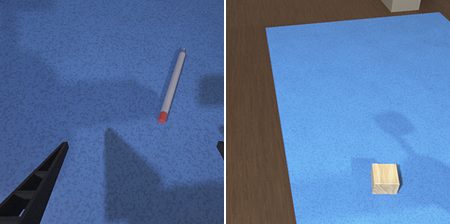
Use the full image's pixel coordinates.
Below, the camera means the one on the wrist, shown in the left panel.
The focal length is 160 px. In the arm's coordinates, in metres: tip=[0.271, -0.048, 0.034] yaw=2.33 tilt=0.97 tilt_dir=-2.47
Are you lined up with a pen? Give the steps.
Pen: pixel (171, 88)
Spot straight below the gripper: (134, 153)
Offset right in the picture ≈ 0.039 m
Offset up in the picture ≈ 0.065 m
Picture right, in the arm's axes = (cos(yaw), sin(yaw)) = (cos(2.33), sin(2.33)) = (-0.688, 0.725)
Picture up, in the arm's axes = (-sin(yaw), cos(yaw)) = (-0.725, -0.688)
Move = offset right × picture right + offset up × picture up = 0.039 × (-0.688, 0.725) + 0.065 × (-0.725, -0.688) = (-0.074, -0.016) m
Target = tip + move = (0.271, -0.048) + (-0.074, -0.016) = (0.197, -0.064) m
Distance to move = √((-0.074)² + (-0.016)²) = 0.076 m
Lined up (within 0.02 m)? 0.076 ≥ 0.02, so no
